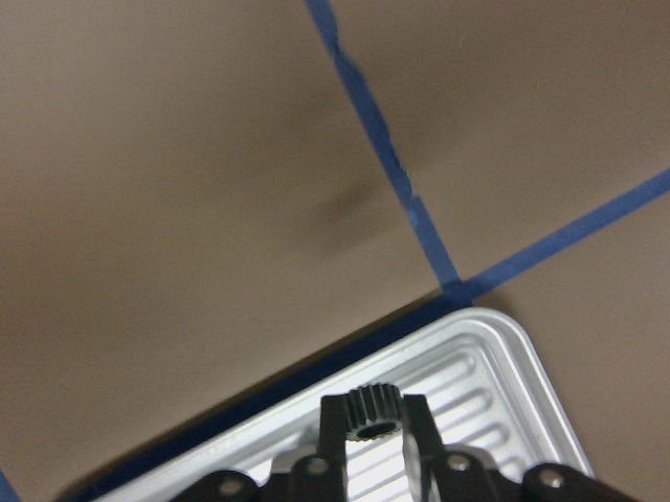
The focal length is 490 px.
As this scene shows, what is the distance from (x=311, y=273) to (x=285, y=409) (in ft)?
0.218

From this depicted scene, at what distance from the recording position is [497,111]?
0.224 meters

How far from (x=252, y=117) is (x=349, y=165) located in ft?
0.160

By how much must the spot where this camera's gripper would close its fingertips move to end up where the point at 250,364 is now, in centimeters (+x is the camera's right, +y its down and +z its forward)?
(-5.3, -0.3, 7.3)

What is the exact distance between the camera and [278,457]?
0.222 meters

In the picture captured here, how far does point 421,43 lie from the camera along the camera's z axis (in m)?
0.219

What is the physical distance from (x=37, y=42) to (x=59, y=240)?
8.8 centimetres

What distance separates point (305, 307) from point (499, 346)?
96 mm

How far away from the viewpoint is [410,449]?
0.452 ft

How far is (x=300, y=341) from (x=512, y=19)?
177 mm

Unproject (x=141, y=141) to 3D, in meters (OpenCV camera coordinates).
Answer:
(-0.088, -0.049, 0.220)

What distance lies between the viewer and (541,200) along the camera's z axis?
0.230 metres

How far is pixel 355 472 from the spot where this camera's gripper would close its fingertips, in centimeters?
9.5

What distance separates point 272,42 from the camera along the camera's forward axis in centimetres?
21.7

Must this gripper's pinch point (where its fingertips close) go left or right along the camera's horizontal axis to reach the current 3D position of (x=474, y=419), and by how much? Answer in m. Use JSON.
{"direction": "right", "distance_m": 0.056}

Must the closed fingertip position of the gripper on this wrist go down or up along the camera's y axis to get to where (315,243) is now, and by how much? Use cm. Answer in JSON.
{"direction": "up", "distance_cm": 6.1}

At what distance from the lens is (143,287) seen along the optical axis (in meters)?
0.227

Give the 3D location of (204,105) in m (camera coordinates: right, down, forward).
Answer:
(-0.060, -0.066, 0.219)

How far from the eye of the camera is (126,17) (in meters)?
0.213

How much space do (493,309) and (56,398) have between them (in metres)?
0.214

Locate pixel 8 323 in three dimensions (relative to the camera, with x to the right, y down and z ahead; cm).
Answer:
(-15.4, 3.4, 22.7)

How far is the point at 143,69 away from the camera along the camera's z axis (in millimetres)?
216

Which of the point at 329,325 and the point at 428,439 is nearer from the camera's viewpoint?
the point at 428,439

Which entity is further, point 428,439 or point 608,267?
point 608,267
